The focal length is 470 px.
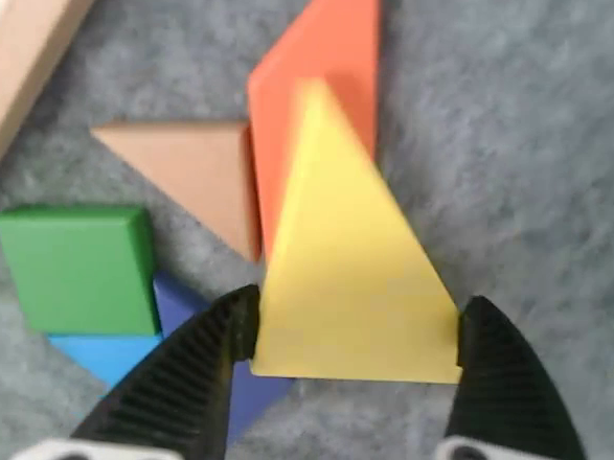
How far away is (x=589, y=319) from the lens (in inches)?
5.11

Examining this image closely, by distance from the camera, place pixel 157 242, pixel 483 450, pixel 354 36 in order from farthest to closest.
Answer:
pixel 157 242
pixel 354 36
pixel 483 450

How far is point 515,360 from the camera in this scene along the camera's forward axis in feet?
0.326

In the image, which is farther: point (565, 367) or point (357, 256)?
point (565, 367)

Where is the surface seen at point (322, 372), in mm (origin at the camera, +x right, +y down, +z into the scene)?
(4, 40, 133)

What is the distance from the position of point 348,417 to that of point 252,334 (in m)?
0.057

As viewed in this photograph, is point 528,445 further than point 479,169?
No

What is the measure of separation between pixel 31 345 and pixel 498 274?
0.141 meters

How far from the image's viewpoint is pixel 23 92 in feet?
0.340

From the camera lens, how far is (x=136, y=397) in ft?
0.292

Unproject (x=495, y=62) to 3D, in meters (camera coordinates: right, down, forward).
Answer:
(0.039, -0.035, 0.100)

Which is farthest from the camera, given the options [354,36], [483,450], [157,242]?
[157,242]

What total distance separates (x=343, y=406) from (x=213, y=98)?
0.104m

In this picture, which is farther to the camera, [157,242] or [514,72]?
[157,242]

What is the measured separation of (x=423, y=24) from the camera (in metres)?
0.099

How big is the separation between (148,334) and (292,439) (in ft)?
0.212

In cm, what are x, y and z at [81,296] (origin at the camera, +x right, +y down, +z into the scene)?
(-6.2, 1.8, 13.0)

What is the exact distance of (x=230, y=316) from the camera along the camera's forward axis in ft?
0.375

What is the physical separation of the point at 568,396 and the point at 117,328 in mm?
134

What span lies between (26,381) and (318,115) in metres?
0.135

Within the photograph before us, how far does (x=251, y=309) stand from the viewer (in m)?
0.120

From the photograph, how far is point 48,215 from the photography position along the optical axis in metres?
0.121

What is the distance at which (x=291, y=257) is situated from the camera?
114 millimetres
